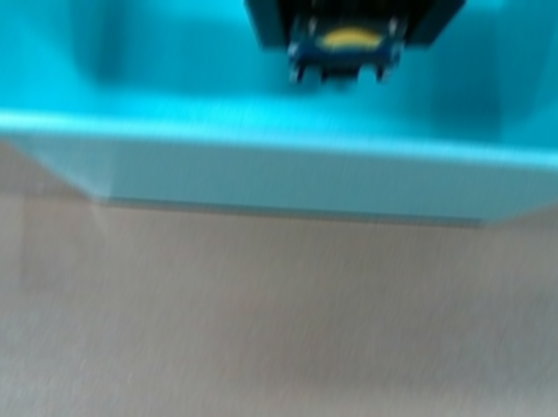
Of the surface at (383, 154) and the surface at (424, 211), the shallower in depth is the surface at (383, 154).
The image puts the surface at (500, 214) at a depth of 17cm.
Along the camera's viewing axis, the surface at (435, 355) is 17cm out.
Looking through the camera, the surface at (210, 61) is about 19cm away.
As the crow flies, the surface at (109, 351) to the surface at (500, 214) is 12cm.
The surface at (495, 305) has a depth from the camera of 18cm.
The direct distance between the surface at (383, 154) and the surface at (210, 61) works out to 9cm.
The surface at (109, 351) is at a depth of 17cm.
